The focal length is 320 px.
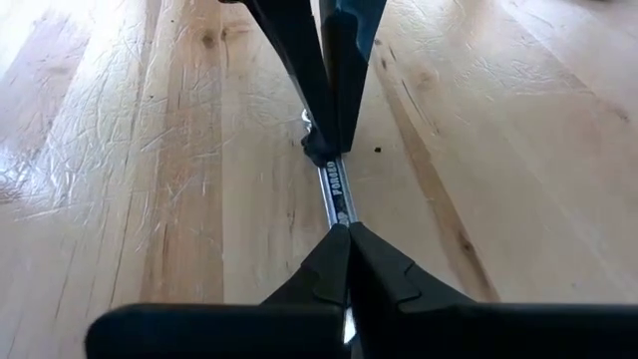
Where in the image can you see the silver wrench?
(337, 195)

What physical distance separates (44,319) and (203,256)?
0.046 meters

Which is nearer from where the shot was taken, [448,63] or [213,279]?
[213,279]

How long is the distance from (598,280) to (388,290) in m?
0.068

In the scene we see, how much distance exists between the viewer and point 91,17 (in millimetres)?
173

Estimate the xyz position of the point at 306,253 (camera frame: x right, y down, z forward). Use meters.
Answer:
(-0.004, 0.021, 0.094)

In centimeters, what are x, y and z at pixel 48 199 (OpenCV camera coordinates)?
(-9.5, 0.6, 11.1)

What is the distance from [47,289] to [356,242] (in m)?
0.092

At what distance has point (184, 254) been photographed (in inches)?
3.84

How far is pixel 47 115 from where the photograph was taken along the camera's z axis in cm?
13.3

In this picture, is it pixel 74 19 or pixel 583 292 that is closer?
pixel 583 292

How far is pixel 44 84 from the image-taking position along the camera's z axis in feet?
0.472

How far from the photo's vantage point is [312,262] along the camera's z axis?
7.5 centimetres

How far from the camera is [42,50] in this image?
0.518ft

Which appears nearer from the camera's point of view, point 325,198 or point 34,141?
point 325,198

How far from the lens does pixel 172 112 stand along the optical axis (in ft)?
0.426

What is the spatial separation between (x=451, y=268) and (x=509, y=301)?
1.7cm

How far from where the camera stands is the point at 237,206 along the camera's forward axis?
0.105 meters
